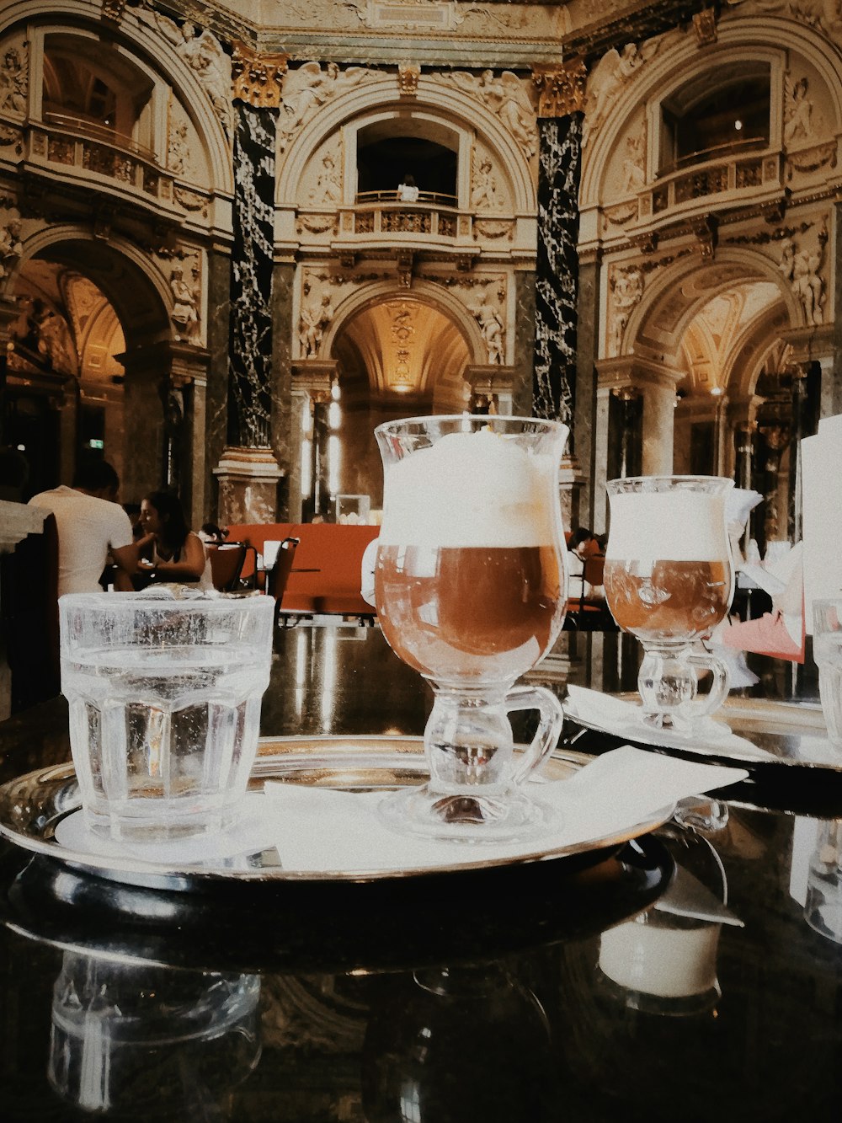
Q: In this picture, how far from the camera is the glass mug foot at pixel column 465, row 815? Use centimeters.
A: roughly 44.7 cm
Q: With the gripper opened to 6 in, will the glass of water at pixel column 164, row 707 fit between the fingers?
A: yes
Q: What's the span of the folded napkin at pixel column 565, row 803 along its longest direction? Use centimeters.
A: roughly 16.4 cm
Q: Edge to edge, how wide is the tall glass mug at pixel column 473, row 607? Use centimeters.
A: roughly 7.4 cm
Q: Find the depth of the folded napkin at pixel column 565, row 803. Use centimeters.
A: roughly 46.9 cm
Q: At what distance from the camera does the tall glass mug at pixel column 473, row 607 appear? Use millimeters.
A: roughly 505 mm
